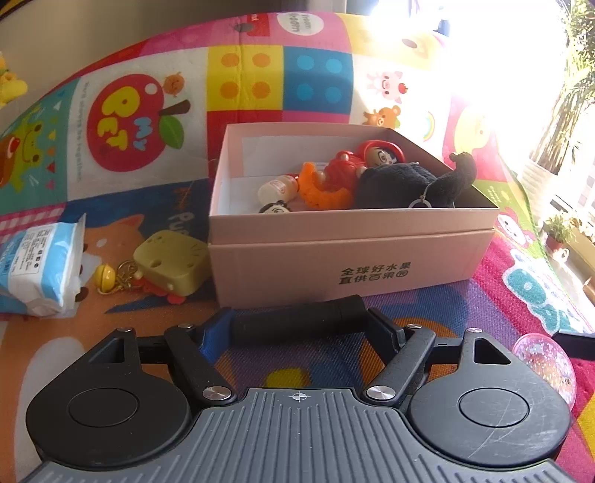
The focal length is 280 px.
What's the distance to the black cylindrical tube near (297, 319) from the camera position?

14.5 cm

Estimate the camera's range to the spot at (290, 190).

25.2 cm

how far away is the pink cardboard box near (349, 256) from the camera in this shot

15.3 cm

